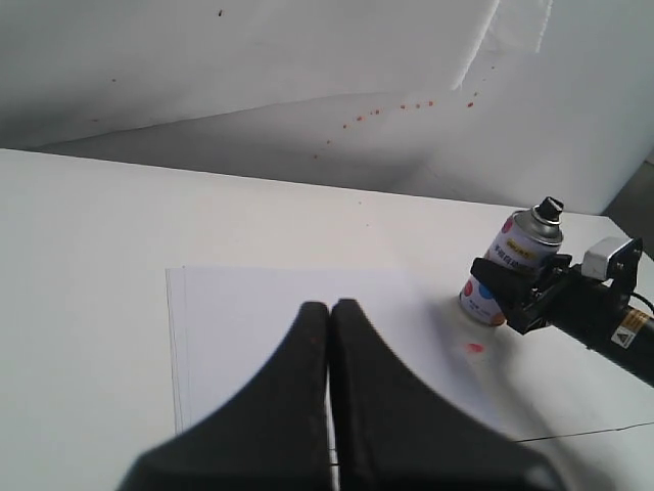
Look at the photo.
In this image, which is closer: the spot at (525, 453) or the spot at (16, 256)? The spot at (525, 453) is nearer.
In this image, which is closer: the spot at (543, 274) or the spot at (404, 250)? The spot at (543, 274) is nearer.
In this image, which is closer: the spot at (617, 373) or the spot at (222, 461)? The spot at (222, 461) is nearer.
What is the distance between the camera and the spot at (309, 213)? Roughly 0.690 meters from the viewpoint.
